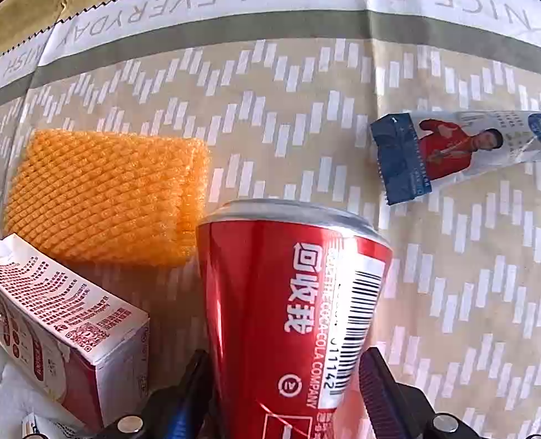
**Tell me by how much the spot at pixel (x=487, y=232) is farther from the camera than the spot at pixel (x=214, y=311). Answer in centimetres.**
approximately 4.3 cm

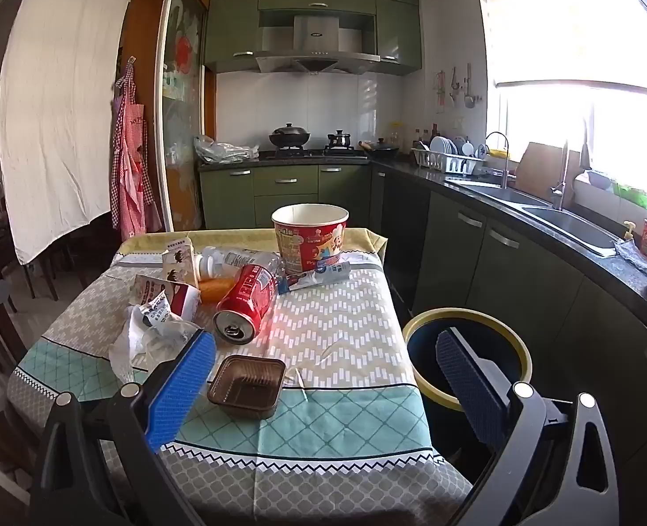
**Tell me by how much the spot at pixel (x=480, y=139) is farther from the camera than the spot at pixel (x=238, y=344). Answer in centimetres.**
approximately 104.6 cm

